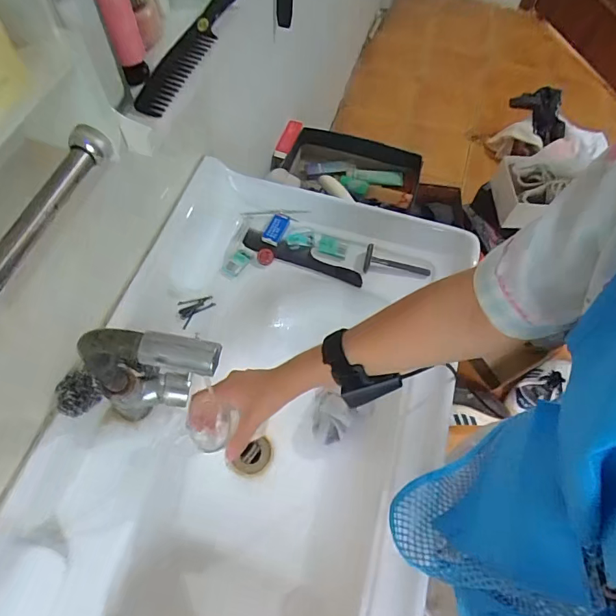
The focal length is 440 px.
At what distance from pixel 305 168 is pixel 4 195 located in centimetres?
90.3

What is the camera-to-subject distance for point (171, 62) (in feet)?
1.434

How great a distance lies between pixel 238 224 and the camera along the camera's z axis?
0.715 m

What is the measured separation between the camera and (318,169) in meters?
1.147

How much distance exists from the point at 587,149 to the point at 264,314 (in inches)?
56.36

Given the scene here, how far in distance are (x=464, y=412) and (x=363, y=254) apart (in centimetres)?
71.3

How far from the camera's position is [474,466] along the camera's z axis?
0.541m

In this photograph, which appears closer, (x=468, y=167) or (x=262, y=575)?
(x=262, y=575)

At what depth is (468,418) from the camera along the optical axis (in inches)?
48.23

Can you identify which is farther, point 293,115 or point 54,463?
point 293,115

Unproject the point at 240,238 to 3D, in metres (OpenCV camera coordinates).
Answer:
(-0.109, -0.113, 0.708)

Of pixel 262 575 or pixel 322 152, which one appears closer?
pixel 262 575

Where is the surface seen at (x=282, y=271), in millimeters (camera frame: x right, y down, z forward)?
(-39, -57, 691)

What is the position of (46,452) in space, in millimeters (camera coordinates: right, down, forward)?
(-306, 169, 513)

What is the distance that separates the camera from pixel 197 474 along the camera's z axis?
2.114 ft

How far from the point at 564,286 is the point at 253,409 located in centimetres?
32.8

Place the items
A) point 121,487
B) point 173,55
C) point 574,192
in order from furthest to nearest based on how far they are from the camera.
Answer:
point 121,487
point 173,55
point 574,192

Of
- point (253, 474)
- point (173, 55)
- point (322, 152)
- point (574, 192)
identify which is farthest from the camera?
point (322, 152)

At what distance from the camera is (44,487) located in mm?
511

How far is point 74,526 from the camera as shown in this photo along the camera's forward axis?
52.4 centimetres

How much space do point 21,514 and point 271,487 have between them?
0.317 m

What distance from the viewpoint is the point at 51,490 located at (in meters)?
0.517

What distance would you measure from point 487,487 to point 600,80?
6.105 feet
